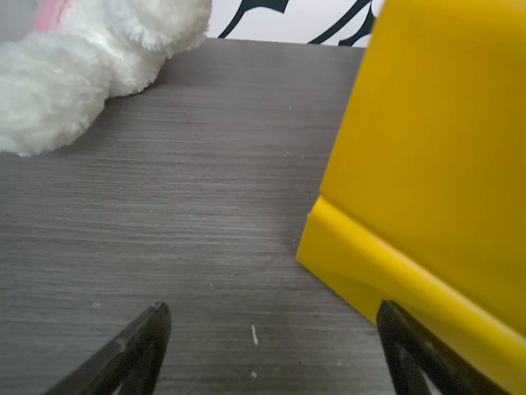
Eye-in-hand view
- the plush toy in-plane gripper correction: 0.15 metres left and 0.08 metres up
